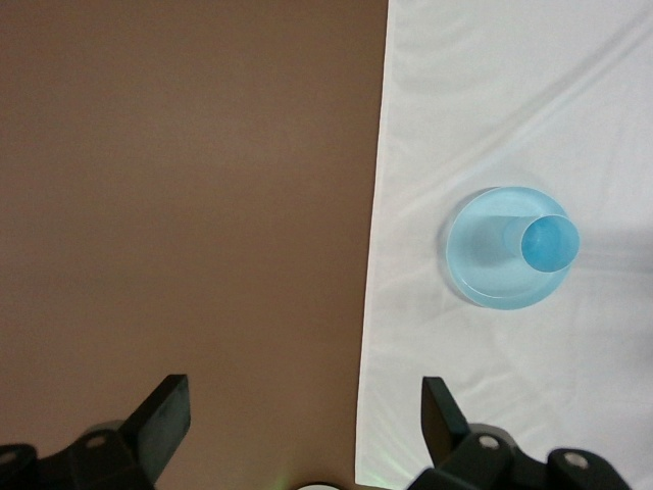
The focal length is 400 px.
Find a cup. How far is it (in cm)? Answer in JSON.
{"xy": [545, 242], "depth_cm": 54.2}
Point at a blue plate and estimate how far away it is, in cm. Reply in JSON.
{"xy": [500, 281], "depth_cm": 59.6}
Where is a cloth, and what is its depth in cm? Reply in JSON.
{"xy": [529, 94], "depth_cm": 55.3}
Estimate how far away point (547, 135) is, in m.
0.561
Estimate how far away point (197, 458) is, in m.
0.687
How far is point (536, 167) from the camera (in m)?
0.569
